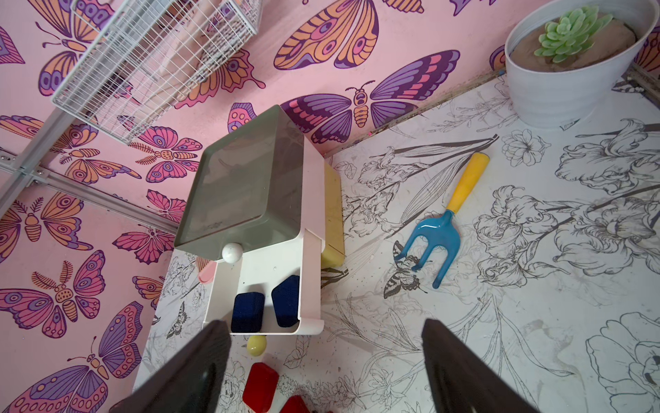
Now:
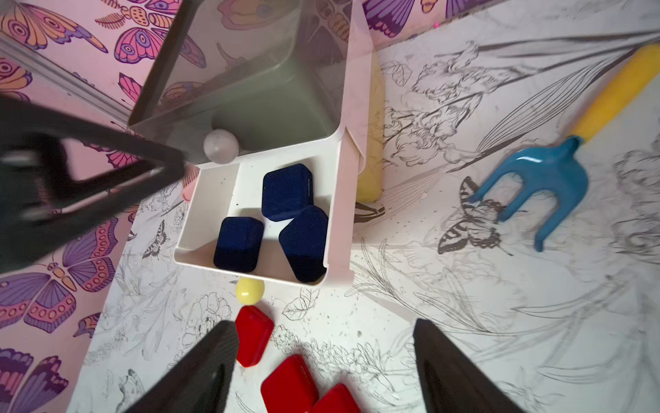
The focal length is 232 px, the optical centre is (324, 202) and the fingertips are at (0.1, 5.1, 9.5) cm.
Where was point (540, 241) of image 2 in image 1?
[439, 281]
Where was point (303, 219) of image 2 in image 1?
[287, 288]
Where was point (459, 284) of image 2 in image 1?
[399, 319]
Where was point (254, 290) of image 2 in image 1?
[259, 345]
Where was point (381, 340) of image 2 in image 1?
[354, 370]
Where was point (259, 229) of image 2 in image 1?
[261, 299]
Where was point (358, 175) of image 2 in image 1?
[321, 252]
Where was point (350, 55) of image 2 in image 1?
[304, 182]
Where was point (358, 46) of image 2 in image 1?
[310, 173]
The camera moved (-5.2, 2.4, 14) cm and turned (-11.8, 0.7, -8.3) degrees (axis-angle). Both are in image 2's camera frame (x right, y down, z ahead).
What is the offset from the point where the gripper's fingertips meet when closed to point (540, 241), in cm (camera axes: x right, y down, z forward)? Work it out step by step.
Match in image 1: (439, 281)
Lens distortion: small
With the camera's turn undone = (439, 281) rotated by (11.8, -0.7, 8.3) degrees = (421, 245)
Parallax in x = 421 - 540 = -119 px
Pixels from centre = 421 - 324 = 97 px
Depth = (focal length · move right - pixels from centre · move ahead) / parallax = (232 · (-5.2) - 97 · 14) / (-119) = (-1206.4 - 1358) / (-119) = -2564.4 / (-119) = 21.5 cm
Right of the camera ≈ 20.1 cm
Down from the camera ≈ 3.4 cm
Offset = (right, down, depth) - fingertips = (20.1, 3.4, 21.5) - (0.1, 5.1, 9.5) = (20.0, -1.7, 12.0) cm
Between the fingers? no
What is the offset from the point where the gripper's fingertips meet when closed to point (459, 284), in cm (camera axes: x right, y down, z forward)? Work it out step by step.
Match in image 1: (399, 319)
Lens distortion: small
With the camera's turn undone = (399, 319) rotated by (11.8, -0.7, 8.3) degrees = (377, 272)
Parallax in x = 377 - 459 = -82 px
Pixels from centre = 377 - 324 = 53 px
Depth = (focal length · move right - pixels from centre · move ahead) / parallax = (232 · (-5.2) - 53 · 14) / (-82) = (-1206.4 - 742) / (-82) = -1948.4 / (-82) = 23.8 cm
Right of the camera ≈ 13.9 cm
Down from the camera ≈ 7.9 cm
Offset = (right, down, depth) - fingertips = (13.9, 7.9, 23.8) - (0.1, 5.1, 9.5) = (13.8, 2.8, 14.3) cm
Between the fingers? no
